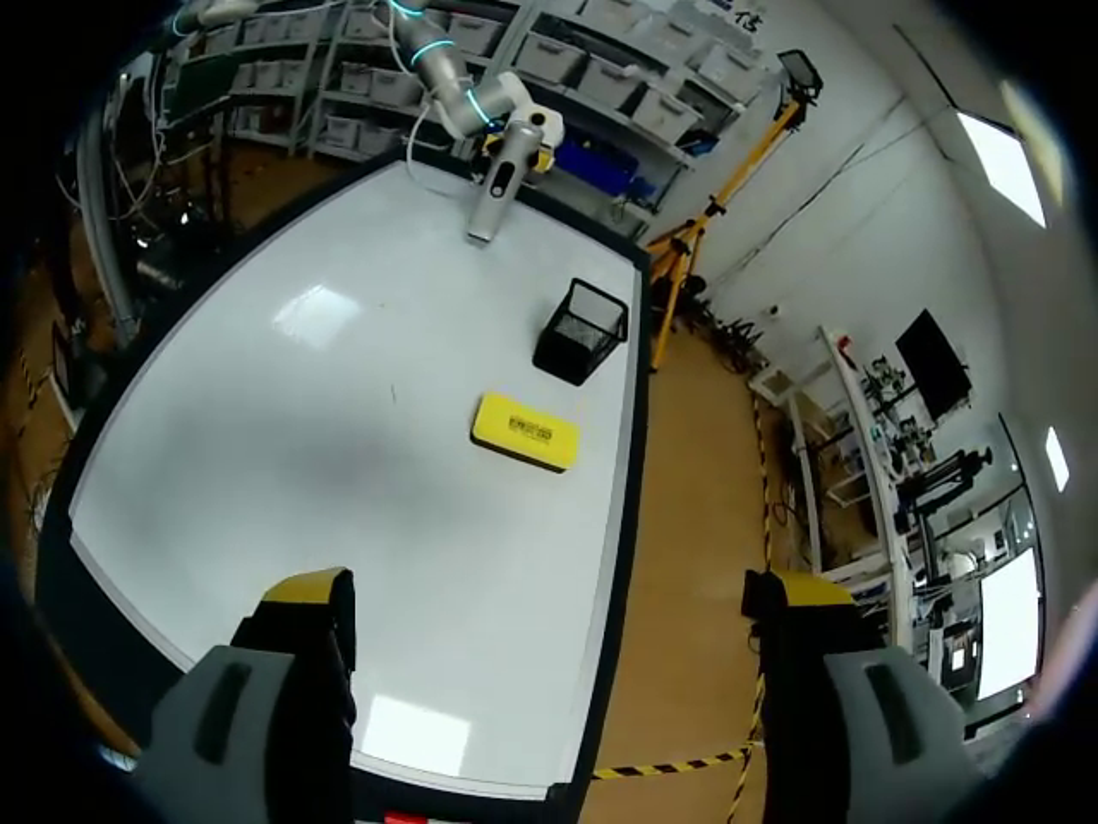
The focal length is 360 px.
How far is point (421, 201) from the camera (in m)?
0.527
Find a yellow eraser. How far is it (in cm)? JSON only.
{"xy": [508, 428], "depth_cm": 35.1}
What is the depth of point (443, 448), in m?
0.337
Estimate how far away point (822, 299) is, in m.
2.198
